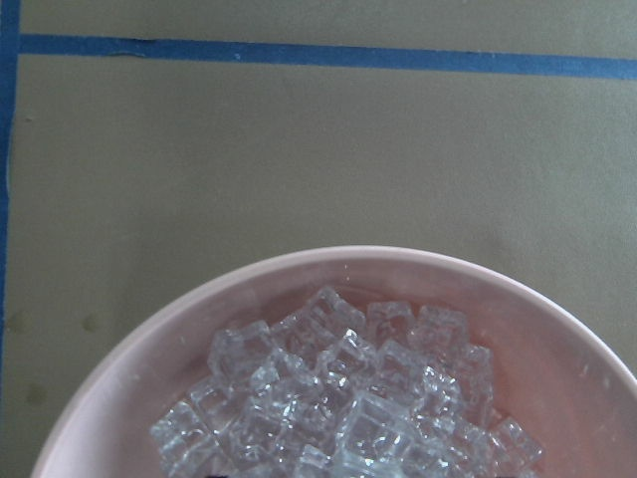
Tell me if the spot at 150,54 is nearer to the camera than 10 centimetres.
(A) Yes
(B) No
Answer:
(B) No
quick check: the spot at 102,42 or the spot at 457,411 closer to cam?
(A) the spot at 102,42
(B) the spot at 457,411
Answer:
(B) the spot at 457,411
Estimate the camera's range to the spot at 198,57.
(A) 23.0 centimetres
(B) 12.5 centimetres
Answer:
(A) 23.0 centimetres
